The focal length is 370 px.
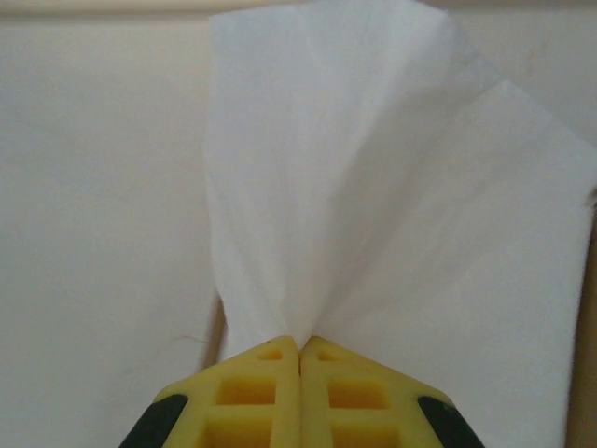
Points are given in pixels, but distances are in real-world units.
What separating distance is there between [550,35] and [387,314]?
0.238m

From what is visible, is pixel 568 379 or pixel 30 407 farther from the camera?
pixel 30 407

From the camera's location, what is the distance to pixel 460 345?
21.4 centimetres

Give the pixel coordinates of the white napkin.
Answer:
(373, 187)

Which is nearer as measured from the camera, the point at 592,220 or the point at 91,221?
the point at 592,220

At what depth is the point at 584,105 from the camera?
0.253 m

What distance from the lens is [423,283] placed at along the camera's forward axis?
22.9 centimetres

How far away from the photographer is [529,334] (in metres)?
0.201

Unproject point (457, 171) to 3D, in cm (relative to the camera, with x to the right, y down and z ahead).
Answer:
(10.7, -3.5, 24.2)

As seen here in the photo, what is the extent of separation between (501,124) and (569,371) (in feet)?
0.514

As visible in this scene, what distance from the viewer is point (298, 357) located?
7.9 centimetres

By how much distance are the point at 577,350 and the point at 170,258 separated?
0.931ft

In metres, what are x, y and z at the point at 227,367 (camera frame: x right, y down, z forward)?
(-0.014, 0.029, 0.074)

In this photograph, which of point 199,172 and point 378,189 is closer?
point 378,189

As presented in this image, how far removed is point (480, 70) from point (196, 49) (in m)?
0.246

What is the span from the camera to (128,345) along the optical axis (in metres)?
0.302

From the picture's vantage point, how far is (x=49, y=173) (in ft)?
1.173

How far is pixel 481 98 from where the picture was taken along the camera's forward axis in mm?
257
